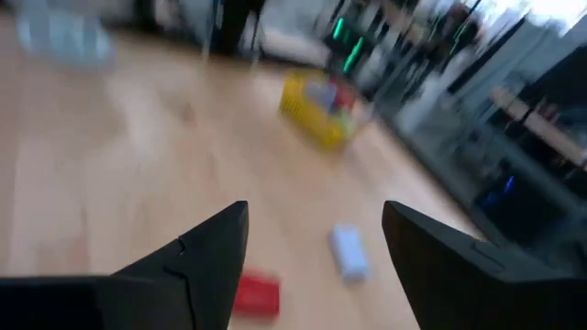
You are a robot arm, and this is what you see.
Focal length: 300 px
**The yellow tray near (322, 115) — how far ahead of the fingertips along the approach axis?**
That'd be 0.394 meters.

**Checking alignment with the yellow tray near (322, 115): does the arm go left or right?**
Right.

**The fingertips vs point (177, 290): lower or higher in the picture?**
In the picture, the fingertips appear higher than point (177, 290).

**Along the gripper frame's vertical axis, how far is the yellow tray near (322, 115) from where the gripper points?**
Shift 0.041 meters down.

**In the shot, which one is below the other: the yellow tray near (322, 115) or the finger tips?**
In the shot, the finger tips are below the yellow tray near (322, 115).

